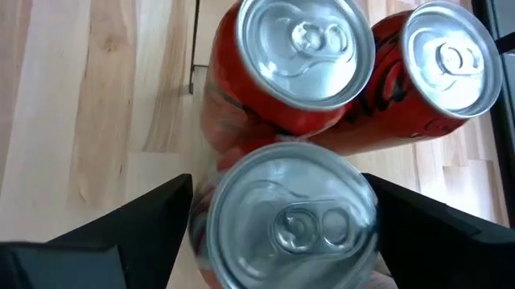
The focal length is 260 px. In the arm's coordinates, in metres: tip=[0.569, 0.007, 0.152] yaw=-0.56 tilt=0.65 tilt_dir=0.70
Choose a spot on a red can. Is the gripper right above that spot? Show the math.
Red can: pixel (286, 213)
Going straight down, the gripper lands at: (280, 188)
Gap right in the picture ≈ -0.005 m, after correcting for the viewing angle (in raw pixels, the point is right of the landing spot)
Gap up in the picture ≈ -0.010 m
Picture right, in the arm's axes = (cos(yaw), sin(yaw)) = (cos(-0.56), sin(-0.56)) = (0.847, -0.531)
Picture up, in the arm's axes = (-sin(yaw), cos(yaw)) = (0.531, 0.847)
Move = gap right × picture right + gap up × picture up = -0.005 × (0.847, -0.531) + (-0.010) × (0.531, 0.847) = (-0.010, -0.006) m
Goal = tip + move = (0.569, 0.007) + (-0.010, -0.006) = (0.559, 0.001) m
Distance to move = √((-0.010)² + (-0.006)²) = 0.012 m
Lined up (within 0.02 m)? 0.012 < 0.02, so yes
